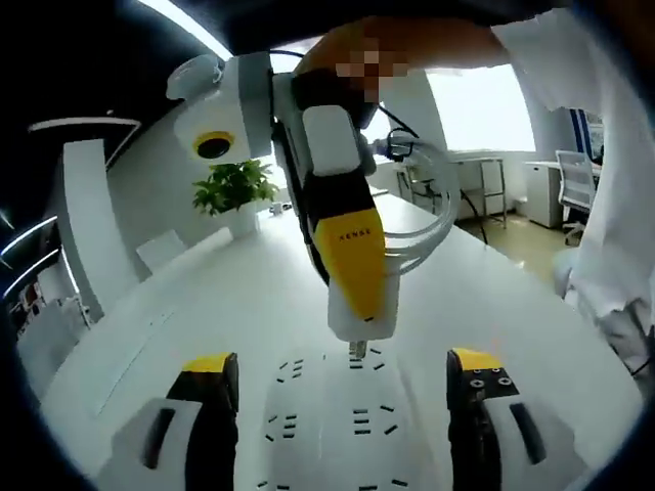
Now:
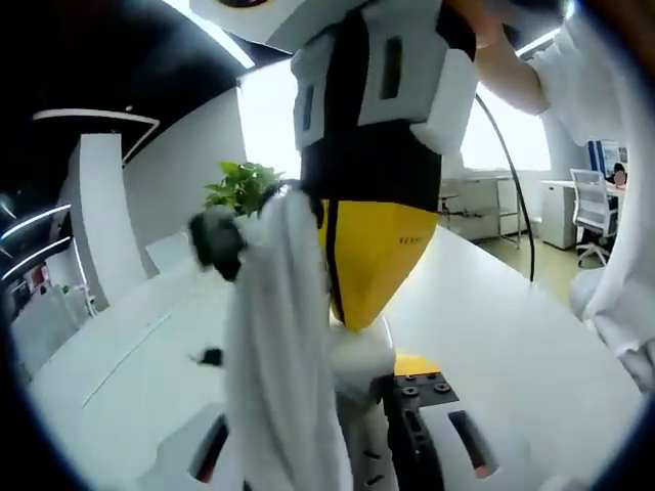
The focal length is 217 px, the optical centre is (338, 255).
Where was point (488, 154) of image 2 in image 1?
[470, 137]
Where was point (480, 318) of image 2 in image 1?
[462, 291]
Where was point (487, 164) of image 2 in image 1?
[471, 146]
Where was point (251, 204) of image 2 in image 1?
[239, 197]
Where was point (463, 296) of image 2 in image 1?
[446, 272]
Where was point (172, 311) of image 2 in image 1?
[174, 309]
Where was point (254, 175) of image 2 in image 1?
[241, 169]
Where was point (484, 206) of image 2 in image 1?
[469, 187]
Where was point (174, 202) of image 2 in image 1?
[160, 201]
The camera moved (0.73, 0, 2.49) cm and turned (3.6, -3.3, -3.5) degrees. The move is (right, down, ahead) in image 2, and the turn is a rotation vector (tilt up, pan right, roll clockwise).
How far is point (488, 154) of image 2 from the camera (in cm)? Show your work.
Same point in image 1: (470, 137)
Lens distortion: too large to triangulate
Estimated depth: about 191.2 cm
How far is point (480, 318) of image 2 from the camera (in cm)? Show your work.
Same point in image 1: (462, 291)
Lens distortion: too large to triangulate
Estimated depth: about 16.2 cm
